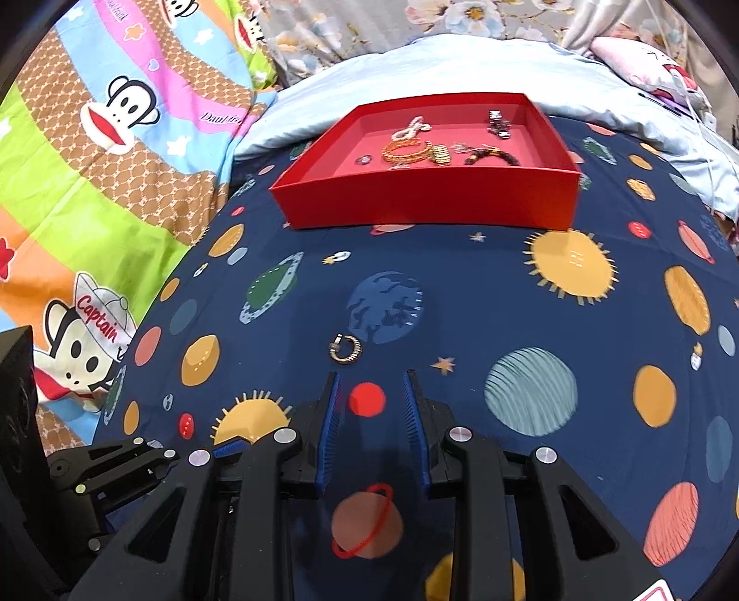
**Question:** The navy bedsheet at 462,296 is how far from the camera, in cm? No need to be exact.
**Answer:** 17 cm

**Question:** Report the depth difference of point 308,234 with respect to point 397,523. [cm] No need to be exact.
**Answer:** 14 cm

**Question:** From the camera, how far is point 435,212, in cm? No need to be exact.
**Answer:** 20 cm

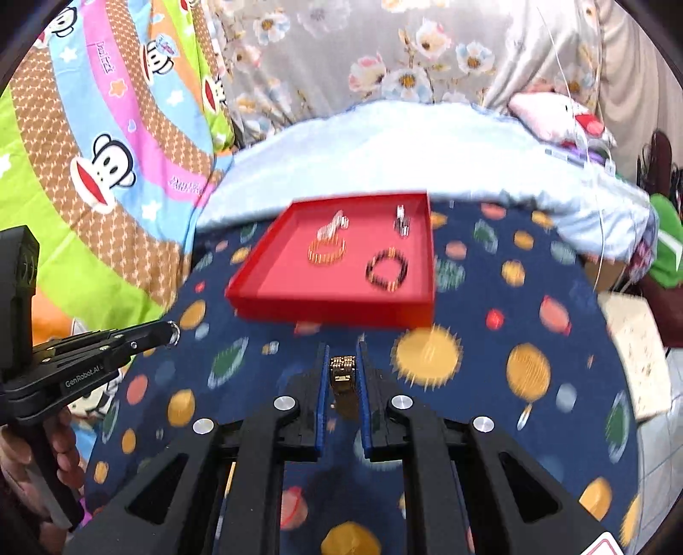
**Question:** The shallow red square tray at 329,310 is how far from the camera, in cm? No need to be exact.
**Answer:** 27 cm

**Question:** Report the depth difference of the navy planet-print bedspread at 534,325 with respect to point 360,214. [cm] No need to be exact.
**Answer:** -21 cm

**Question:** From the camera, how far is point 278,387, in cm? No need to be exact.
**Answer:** 25 cm

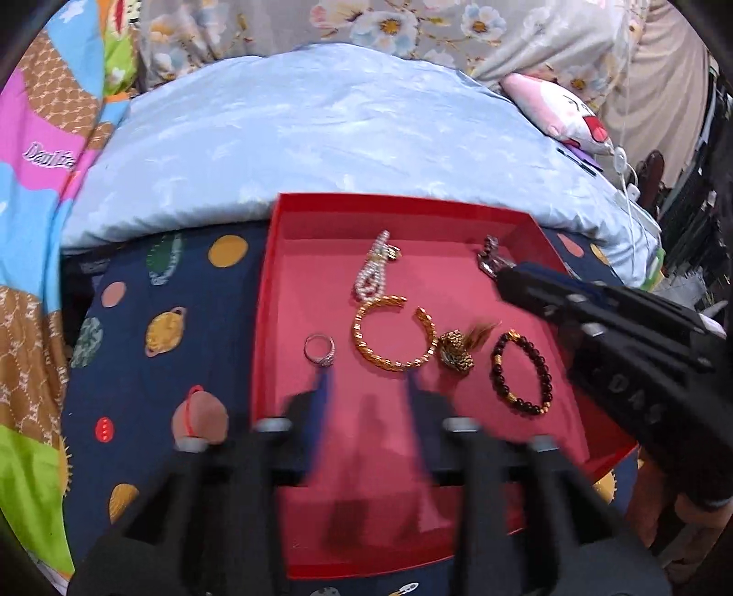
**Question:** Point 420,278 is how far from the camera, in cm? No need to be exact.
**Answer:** 23 cm

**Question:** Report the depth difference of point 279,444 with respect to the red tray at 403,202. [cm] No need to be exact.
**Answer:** -15 cm

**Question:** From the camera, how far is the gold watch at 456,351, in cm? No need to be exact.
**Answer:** 18 cm

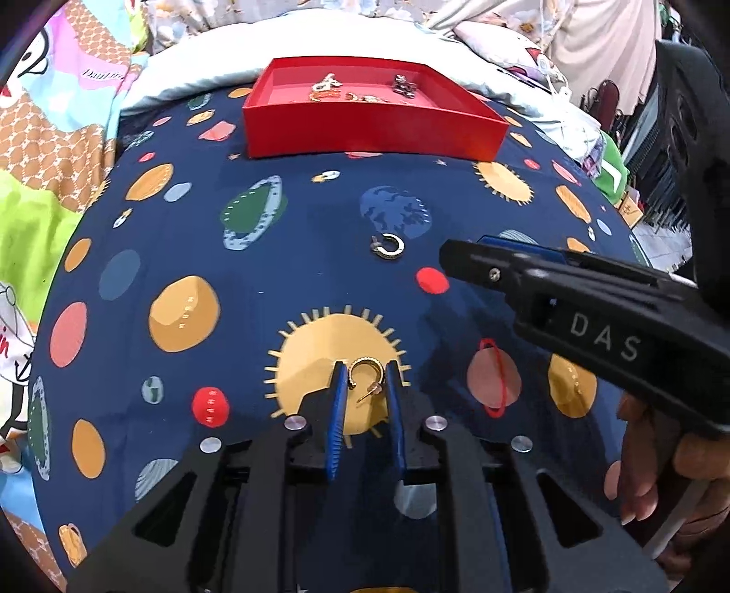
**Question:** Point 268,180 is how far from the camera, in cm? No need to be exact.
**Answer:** 19 cm

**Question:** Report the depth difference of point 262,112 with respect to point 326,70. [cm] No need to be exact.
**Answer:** -14 cm

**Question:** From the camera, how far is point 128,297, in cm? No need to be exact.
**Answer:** 13 cm

